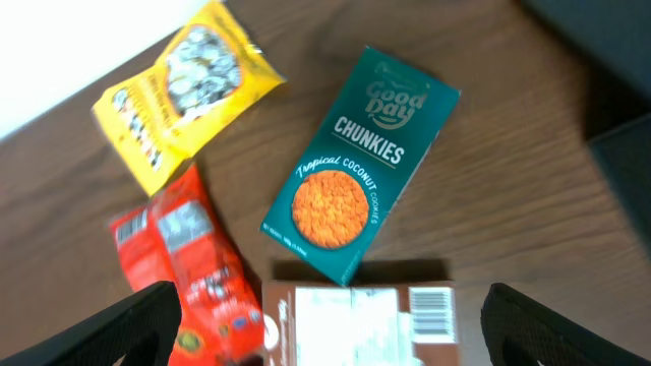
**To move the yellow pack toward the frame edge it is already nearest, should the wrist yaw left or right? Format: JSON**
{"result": "right"}

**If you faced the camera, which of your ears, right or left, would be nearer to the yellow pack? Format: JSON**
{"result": "right"}

